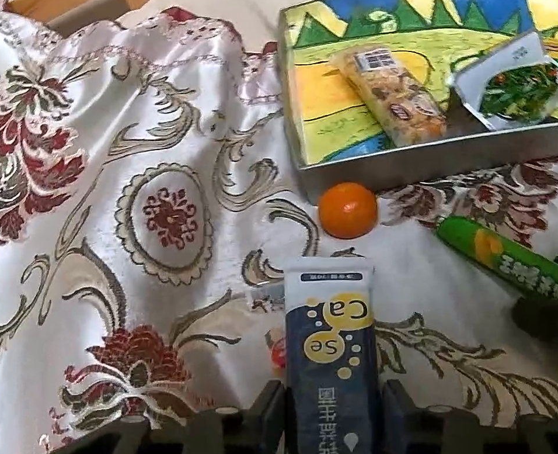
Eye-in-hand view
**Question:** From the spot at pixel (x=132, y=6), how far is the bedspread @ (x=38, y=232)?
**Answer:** 12.9 in

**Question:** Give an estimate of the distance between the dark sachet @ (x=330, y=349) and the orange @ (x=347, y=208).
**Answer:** 3.9 in

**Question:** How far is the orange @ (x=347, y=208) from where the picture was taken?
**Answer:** 9.1 in

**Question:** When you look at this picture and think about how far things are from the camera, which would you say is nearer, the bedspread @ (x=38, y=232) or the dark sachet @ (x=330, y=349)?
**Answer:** The dark sachet

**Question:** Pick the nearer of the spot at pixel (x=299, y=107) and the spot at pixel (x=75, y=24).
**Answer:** The spot at pixel (x=299, y=107)

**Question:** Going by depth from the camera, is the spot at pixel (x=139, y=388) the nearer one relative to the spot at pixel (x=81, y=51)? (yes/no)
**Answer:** Yes

